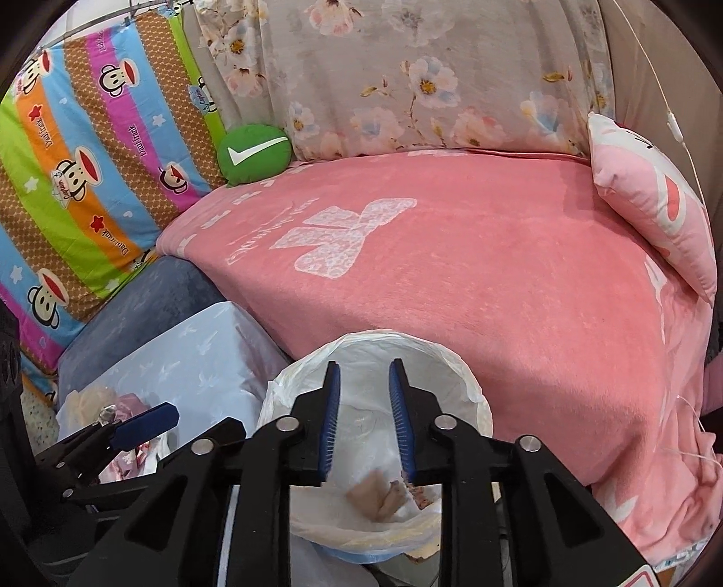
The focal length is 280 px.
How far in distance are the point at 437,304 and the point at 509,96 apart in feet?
2.161

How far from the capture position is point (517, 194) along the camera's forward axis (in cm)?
46.7

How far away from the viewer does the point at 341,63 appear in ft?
2.191

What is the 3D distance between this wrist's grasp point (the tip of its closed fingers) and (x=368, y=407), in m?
0.312

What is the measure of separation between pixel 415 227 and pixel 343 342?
243mm

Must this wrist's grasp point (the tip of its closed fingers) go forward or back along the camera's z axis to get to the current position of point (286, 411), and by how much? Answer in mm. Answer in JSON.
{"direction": "forward", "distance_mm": 170}

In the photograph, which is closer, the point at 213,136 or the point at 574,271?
the point at 574,271

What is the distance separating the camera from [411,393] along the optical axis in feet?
0.322

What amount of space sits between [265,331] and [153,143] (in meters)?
0.969

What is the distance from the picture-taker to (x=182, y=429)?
30.5cm

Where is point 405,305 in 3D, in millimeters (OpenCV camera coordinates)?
(51, 3, 336)

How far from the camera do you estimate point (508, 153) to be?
64.6 cm

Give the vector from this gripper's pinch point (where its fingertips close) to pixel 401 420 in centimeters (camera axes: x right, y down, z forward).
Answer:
(1.2, 0.3, -4.0)

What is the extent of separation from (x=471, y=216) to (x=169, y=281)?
0.851m

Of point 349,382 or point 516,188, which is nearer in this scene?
point 349,382

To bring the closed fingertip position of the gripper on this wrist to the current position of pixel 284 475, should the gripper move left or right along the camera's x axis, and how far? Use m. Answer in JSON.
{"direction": "left", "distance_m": 0.023}

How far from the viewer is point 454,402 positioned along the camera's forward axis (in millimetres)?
308

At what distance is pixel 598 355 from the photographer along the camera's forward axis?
213mm

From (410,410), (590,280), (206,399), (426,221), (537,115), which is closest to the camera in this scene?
(410,410)

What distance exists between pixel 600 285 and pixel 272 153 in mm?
1245

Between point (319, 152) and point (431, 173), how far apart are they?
2.075ft

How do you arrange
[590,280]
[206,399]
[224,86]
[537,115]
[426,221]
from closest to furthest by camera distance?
[590,280], [206,399], [426,221], [537,115], [224,86]

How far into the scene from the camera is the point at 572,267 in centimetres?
30.2

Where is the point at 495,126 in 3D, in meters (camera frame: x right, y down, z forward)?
(0.376, -0.503, 0.613)

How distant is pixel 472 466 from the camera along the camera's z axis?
0.060 metres

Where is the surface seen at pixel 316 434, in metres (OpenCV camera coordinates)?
(-0.015, 0.040, 0.079)

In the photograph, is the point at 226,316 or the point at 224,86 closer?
the point at 226,316
